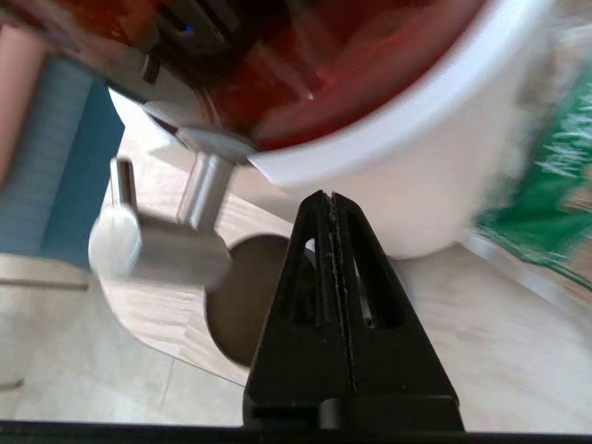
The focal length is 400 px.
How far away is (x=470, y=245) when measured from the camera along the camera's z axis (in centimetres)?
30.0

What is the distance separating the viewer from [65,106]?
108.9 centimetres

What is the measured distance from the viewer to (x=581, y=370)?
27.3cm

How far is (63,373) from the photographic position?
158.2cm

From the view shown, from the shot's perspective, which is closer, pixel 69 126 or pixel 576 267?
pixel 576 267

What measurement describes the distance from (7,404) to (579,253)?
2.175m

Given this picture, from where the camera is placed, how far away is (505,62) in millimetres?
130

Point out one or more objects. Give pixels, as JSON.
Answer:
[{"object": "tap", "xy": [166, 250]}]

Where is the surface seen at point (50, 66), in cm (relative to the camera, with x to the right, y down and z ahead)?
(-64.3, -40.7, 102.3)

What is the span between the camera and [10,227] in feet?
3.425

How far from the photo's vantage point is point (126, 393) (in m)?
1.432

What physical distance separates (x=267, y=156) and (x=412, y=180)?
0.066 m

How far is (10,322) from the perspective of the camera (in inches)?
70.39

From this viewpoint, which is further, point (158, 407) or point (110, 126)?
point (158, 407)

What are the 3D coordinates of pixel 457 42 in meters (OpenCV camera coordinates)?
(0.054, -0.060, 0.133)

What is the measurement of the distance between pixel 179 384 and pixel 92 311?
520 millimetres

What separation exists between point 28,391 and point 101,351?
0.456m

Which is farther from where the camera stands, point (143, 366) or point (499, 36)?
point (143, 366)
